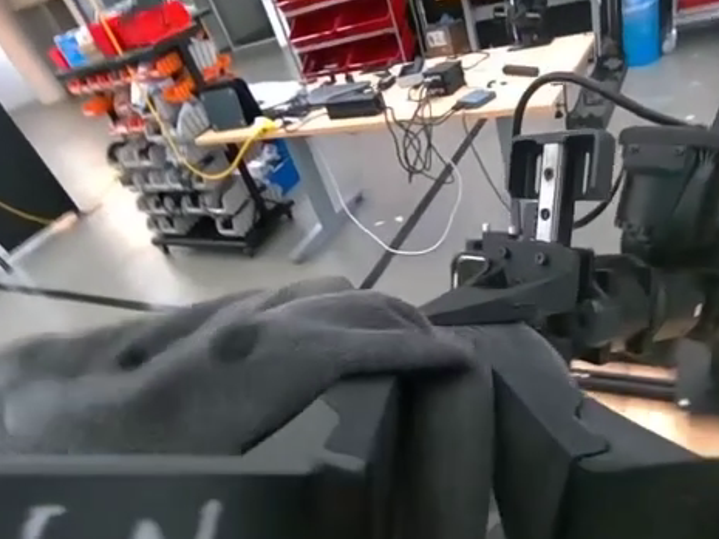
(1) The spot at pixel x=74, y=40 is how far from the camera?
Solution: Approximately 2.718 metres
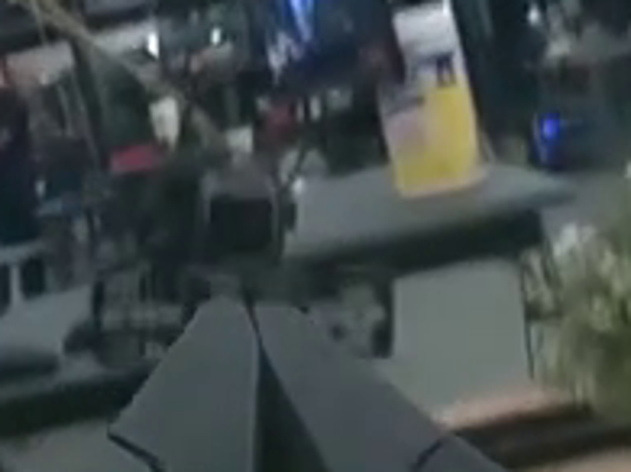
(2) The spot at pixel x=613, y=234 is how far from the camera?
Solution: Approximately 0.632 metres
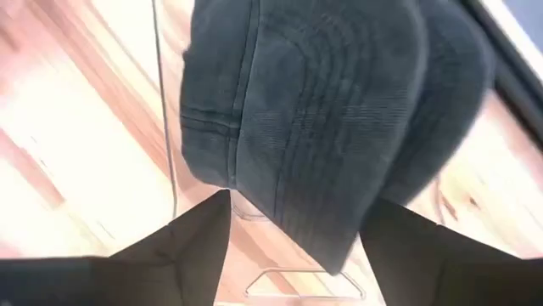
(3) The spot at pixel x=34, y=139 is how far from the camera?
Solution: Approximately 0.286 metres
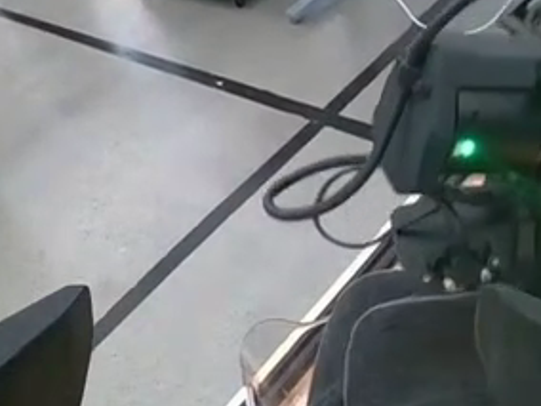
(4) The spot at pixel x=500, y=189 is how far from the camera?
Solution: Approximately 0.308 metres
